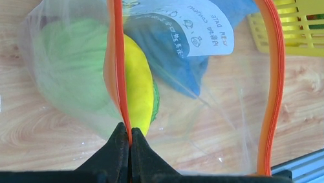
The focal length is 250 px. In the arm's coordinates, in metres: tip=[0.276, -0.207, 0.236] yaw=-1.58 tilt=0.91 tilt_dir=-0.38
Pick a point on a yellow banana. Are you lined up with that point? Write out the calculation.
Yellow banana: pixel (138, 81)
Spot straight below the gripper: (63, 105)
Offset right in the image ≈ 0.057 m
Offset up in the image ≈ 0.033 m
Image right, in the arm's axes = (cos(yaw), sin(yaw)) = (cos(-1.58), sin(-1.58)) = (-0.009, -1.000)
Image up, in the arm's axes = (-sin(yaw), cos(yaw)) = (1.000, -0.009)
Move = offset right × image right + offset up × image up = 0.057 × (-0.009, -1.000) + 0.033 × (1.000, -0.009) = (0.032, -0.057) m
Goal = tip + move = (0.276, -0.207) + (0.032, -0.057) = (0.308, -0.264) m
Distance to move = √(0.032² + (-0.057)²) = 0.065 m
Lined up (within 0.02 m)? 0.065 ≥ 0.02, so no
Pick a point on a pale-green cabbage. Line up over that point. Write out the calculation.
Pale-green cabbage: pixel (72, 65)
Spot straight below the gripper: (63, 105)
Offset right in the image ≈ -0.015 m (measured parallel to the ground, though from here the point appears right of the landing spot)
Offset up in the image ≈ 0.044 m
Image right, in the arm's axes = (cos(yaw), sin(yaw)) = (cos(-1.58), sin(-1.58)) = (-0.009, -1.000)
Image up, in the arm's axes = (-sin(yaw), cos(yaw)) = (1.000, -0.009)
Move = offset right × image right + offset up × image up = -0.015 × (-0.009, -1.000) + 0.044 × (1.000, -0.009) = (0.044, 0.015) m
Goal = tip + move = (0.276, -0.207) + (0.044, 0.015) = (0.320, -0.192) m
Distance to move = √(0.044² + 0.015²) = 0.046 m
Already lined up (within 0.02 m)? 0.046 ≥ 0.02, so no
